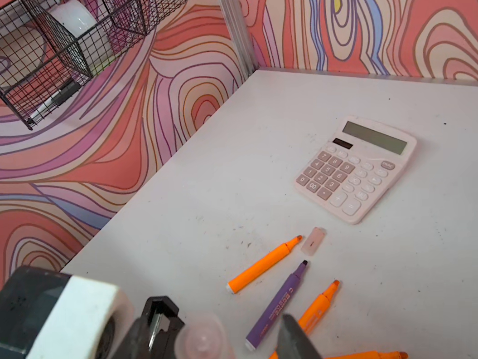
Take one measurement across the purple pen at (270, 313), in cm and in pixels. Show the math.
Actual size ~ 11.9 cm
Opposite edges: (249, 345), (307, 262)
Apparent size = sqrt((307 - 249)**2 + (345 - 262)**2) = 101 px
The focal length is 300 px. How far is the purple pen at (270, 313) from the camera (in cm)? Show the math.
Distance from the camera = focal length * actual size / apparent size = 300 * 11.9 / 101 = 35.3 cm
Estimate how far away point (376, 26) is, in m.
0.582
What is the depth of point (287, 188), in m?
0.501
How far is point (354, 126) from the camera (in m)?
0.484
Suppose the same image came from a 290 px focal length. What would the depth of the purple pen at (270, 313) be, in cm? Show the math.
Distance from the camera = focal length * actual size / apparent size = 290 * 11.9 / 101 = 34.2 cm
